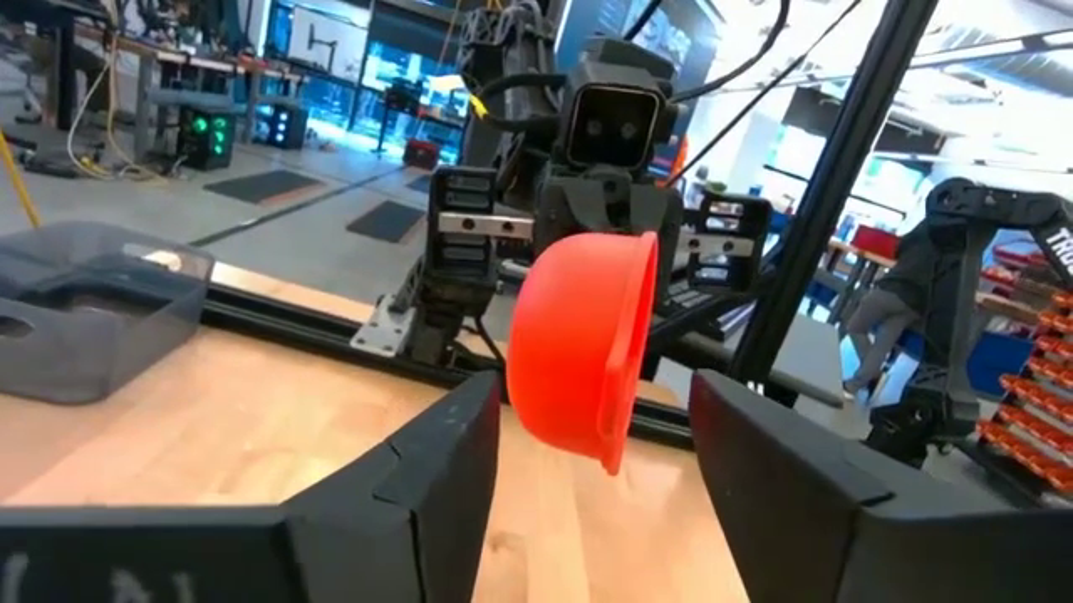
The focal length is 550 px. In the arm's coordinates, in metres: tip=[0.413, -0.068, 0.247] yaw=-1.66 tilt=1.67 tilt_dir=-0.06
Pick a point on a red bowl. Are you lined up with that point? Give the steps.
Red bowl: at (584, 342)
Where the gripper would land, going straight down: below the image
Gap right in the image ≈ -0.005 m
Gap up in the image ≈ 0.006 m
Image right, in the arm's axes = (cos(yaw), sin(yaw)) = (cos(-1.66), sin(-1.66)) = (-0.089, -0.996)
Image up, in the arm's axes = (-sin(yaw), cos(yaw)) = (0.996, -0.089)
Move = gap right × image right + gap up × image up = -0.005 × (-0.089, -0.996) + 0.006 × (0.996, -0.089) = (0.006, 0.004) m
Goal = tip + move = (0.413, -0.068) + (0.006, 0.004) = (0.419, -0.064) m
Distance to move = √(0.006² + 0.004²) = 0.007 m
Lined up (within 0.02 m)? 0.007 < 0.02, so yes
